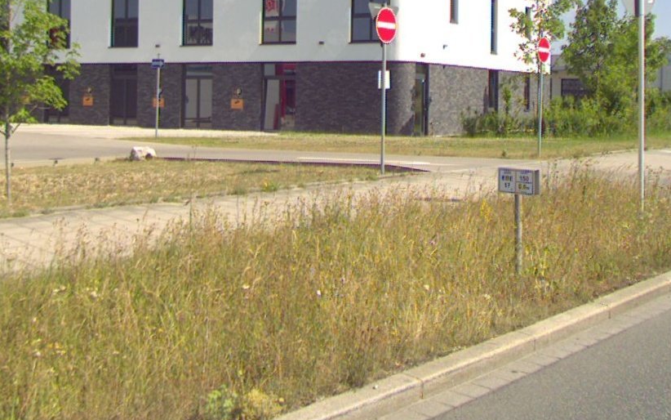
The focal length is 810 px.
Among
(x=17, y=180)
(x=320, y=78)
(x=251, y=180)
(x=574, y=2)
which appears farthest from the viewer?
(x=320, y=78)

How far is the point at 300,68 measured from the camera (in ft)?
108

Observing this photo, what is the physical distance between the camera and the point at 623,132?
29.6 meters

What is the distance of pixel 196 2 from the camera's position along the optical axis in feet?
116

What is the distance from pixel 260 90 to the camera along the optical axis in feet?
112

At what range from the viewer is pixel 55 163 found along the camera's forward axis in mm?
18678

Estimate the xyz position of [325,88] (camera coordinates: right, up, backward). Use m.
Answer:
(-0.42, 4.75, -32.73)

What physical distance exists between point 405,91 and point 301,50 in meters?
4.77

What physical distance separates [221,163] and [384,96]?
1553 centimetres

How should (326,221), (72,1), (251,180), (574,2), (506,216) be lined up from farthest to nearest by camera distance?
(72,1) > (574,2) > (251,180) > (506,216) > (326,221)

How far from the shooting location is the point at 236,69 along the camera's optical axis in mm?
34278

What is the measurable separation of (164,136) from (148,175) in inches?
509

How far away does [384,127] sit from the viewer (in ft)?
105

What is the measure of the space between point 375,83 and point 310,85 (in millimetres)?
2814

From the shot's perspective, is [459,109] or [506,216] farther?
[459,109]

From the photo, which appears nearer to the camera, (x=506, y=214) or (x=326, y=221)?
(x=326, y=221)

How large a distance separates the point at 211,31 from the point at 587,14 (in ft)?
54.3

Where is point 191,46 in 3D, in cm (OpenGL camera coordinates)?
(-642, 695, -3506)

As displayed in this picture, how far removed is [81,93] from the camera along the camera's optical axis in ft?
124

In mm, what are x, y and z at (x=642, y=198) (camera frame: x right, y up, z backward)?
(3526, 153, -9709)

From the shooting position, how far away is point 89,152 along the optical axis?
74.9 feet

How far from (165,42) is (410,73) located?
37.8ft

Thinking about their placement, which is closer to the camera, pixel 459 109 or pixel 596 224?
pixel 596 224
